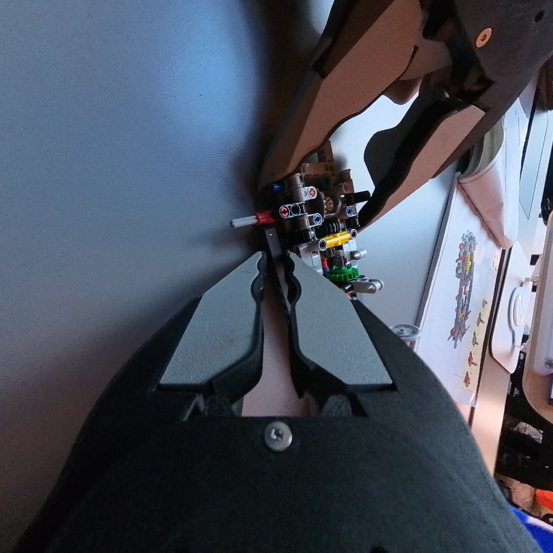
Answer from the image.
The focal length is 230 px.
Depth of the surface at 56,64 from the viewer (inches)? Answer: 3.9 inches
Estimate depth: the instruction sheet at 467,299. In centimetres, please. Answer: 32.4 centimetres
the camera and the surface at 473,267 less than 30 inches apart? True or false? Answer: True
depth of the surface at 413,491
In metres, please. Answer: 0.042 metres
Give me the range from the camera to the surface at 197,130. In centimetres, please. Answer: 13.0 centimetres
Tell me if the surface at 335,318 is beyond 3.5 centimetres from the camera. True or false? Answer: True
